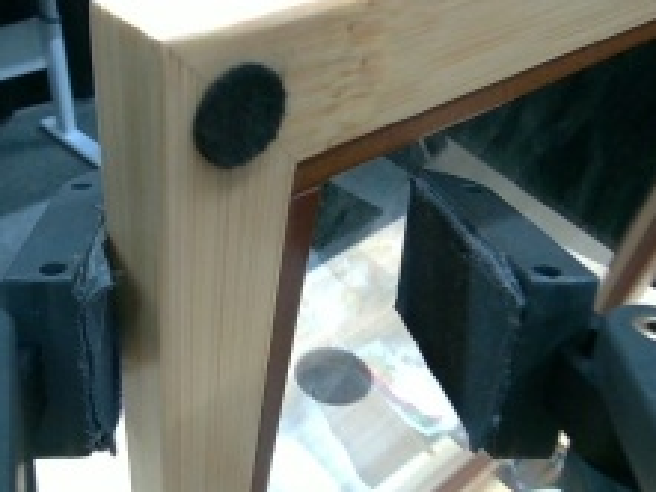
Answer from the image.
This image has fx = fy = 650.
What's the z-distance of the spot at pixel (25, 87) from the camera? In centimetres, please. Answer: Roughly 208 centimetres.
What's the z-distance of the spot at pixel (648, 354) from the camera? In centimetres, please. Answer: Roughly 7 centimetres.
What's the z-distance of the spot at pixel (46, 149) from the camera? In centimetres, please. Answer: Roughly 193 centimetres.
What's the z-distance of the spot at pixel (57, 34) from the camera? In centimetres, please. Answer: Roughly 181 centimetres.
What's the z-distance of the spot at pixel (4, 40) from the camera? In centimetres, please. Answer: Roughly 175 centimetres.
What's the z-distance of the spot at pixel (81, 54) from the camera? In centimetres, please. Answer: Roughly 213 centimetres.
